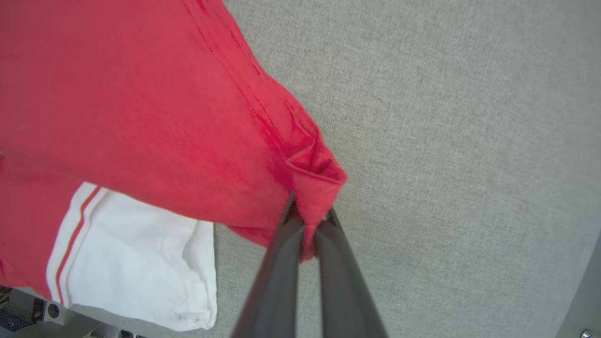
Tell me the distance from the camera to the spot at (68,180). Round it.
0.16 m.
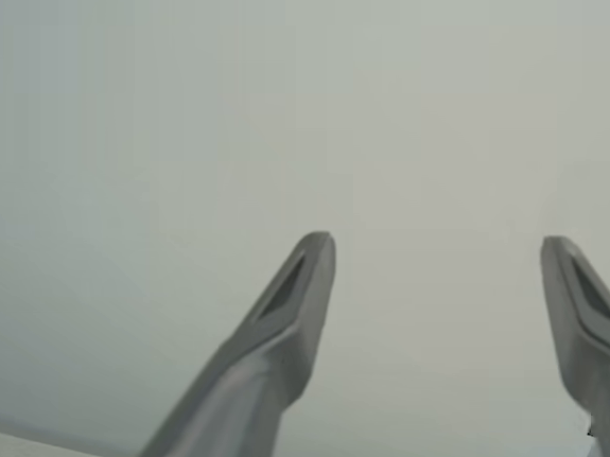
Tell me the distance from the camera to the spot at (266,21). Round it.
0.47 m.
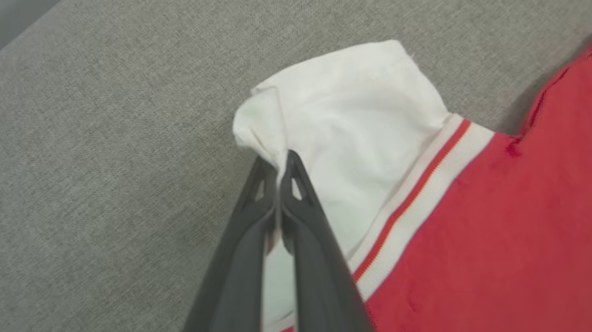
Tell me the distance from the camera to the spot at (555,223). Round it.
0.16 m.
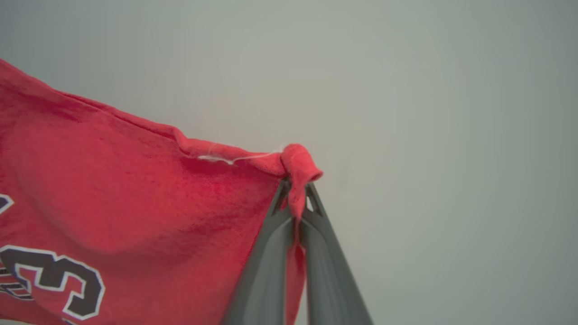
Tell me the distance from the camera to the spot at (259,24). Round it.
0.33 m.
